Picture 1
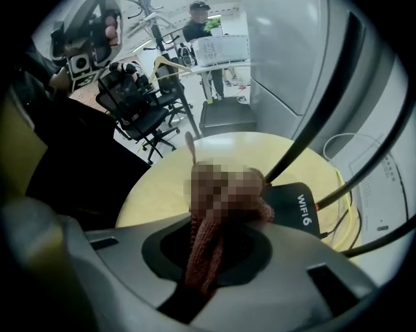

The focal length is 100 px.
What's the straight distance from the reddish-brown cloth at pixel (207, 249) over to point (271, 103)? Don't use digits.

Six hundred fourteen millimetres.

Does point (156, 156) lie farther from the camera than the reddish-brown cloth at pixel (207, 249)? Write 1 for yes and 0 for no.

1

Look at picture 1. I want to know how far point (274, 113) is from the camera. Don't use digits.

Four hundred eleven millimetres.

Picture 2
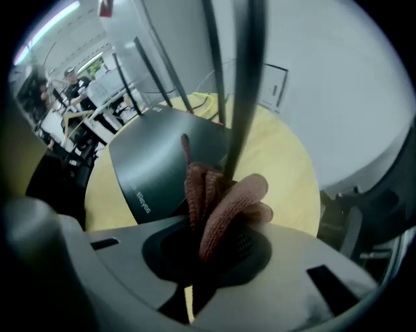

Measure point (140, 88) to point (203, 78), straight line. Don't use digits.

Four hundred ninety-one millimetres.

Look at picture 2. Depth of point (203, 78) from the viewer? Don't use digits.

Five hundred eighty-one millimetres.

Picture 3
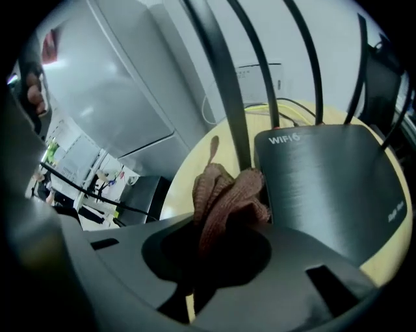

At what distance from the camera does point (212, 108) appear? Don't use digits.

Five hundred forty-five millimetres.

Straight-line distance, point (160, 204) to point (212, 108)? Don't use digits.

Six hundred forty-nine millimetres.

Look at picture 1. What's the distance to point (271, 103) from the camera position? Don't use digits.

Four hundred ten millimetres.

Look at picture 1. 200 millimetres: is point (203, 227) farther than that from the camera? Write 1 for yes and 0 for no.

0

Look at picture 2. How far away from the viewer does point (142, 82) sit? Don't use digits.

Four hundred eighty millimetres.

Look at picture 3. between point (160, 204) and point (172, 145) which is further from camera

Point (160, 204).

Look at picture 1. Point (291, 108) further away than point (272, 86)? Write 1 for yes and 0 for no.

0

